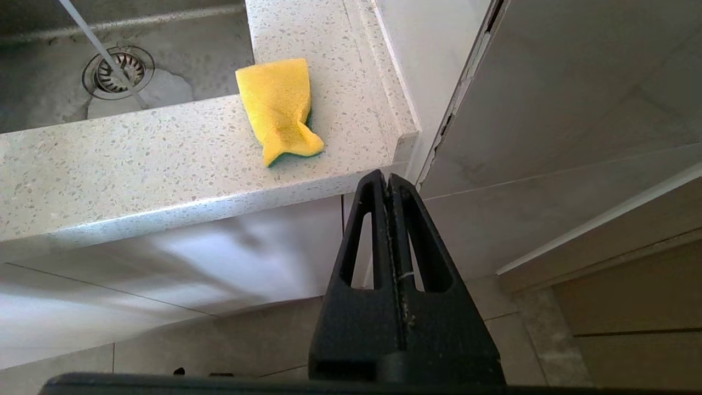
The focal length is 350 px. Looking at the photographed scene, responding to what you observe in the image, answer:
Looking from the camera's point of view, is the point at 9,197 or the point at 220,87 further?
the point at 220,87

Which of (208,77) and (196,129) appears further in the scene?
(208,77)

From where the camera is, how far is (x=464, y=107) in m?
0.215

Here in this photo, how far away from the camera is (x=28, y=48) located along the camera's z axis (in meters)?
0.613

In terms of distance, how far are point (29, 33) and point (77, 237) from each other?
580 millimetres

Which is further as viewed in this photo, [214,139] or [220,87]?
[220,87]

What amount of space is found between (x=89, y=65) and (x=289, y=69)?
1.774 feet

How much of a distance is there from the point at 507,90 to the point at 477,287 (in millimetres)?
964

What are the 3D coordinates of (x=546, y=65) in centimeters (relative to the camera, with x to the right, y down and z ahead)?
(10.8, -7.2, 19.2)

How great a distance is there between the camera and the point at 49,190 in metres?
0.259

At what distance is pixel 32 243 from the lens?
25.1 cm

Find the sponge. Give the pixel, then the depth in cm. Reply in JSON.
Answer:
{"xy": [279, 107], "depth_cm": 27.4}

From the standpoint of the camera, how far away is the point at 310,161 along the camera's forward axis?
10.57 inches

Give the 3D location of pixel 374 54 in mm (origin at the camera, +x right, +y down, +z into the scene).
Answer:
(19, -120, 297)

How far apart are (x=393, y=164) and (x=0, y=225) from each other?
28.8 cm

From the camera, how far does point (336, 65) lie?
12.13 inches

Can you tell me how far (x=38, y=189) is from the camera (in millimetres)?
259

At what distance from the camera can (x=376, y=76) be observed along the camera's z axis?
29.6 centimetres
